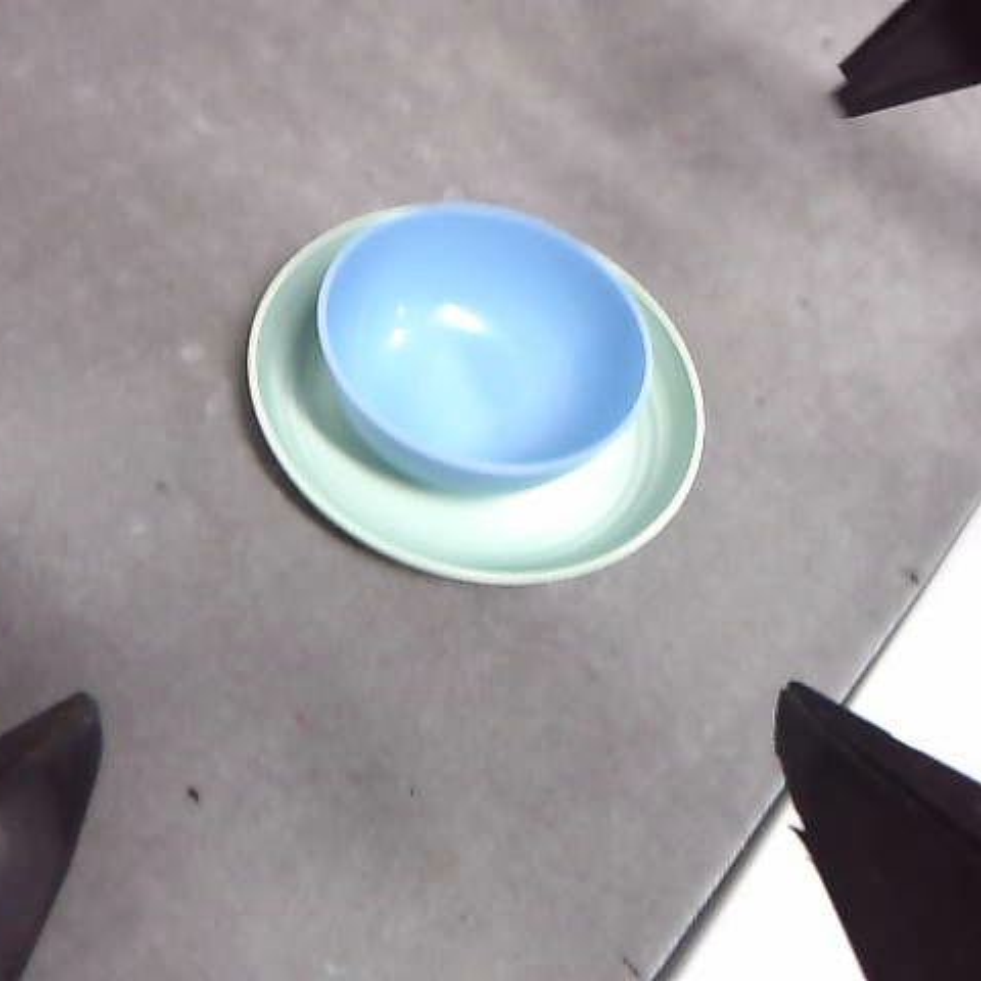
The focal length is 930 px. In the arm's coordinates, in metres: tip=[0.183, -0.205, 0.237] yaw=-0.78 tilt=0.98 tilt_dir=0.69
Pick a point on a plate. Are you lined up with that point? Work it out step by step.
Plate: at (479, 522)
Going straight down, the gripper lands at: (345, 970)
Offset right in the picture ≈ 0.045 m
Offset up in the picture ≈ 0.166 m
Picture right, in the arm's axes = (cos(yaw), sin(yaw)) = (cos(-0.78), sin(-0.78)) = (0.711, -0.703)
Picture up, in the arm's axes = (-sin(yaw), cos(yaw)) = (0.703, 0.711)
Move = offset right × picture right + offset up × picture up = 0.045 × (0.711, -0.703) + 0.166 × (0.703, 0.711) = (0.149, 0.086) m
Target = tip + move = (0.183, -0.205) + (0.149, 0.086) = (0.332, -0.119) m
Length of the move = √(0.149² + 0.086²) = 0.172 m
Lined up (within 0.02 m)? 0.172 ≥ 0.02, so no
